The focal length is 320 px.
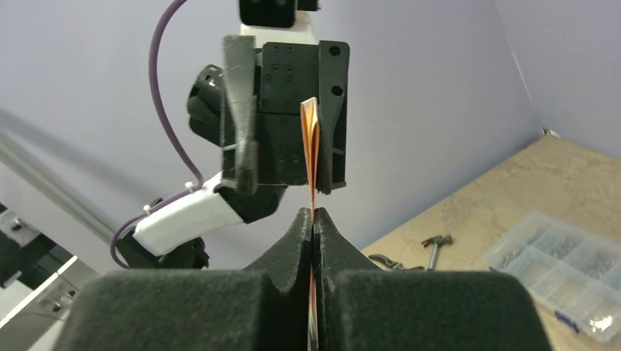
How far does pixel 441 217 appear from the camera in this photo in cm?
76.0

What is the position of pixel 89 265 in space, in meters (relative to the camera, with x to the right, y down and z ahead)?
(-0.740, 0.278, 1.026)

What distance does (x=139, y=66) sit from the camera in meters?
0.67

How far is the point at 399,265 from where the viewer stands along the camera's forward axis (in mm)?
720

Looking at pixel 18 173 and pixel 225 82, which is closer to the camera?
pixel 225 82

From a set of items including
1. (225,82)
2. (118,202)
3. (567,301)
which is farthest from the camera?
(118,202)

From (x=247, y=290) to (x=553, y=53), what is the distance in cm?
77.3

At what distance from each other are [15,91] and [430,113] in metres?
0.92

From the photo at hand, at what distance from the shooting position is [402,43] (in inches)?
27.07

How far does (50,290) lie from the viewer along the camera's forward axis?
3.737 ft

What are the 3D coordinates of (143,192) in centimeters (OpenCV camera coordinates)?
(-43.0, 3.2, 78.7)

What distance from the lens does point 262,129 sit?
0.728ft

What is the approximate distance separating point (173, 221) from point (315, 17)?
0.50 metres

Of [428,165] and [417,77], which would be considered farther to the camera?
[428,165]

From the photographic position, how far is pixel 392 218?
870 millimetres

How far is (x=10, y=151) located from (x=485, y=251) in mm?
1019

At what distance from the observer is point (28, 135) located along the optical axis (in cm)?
70.9
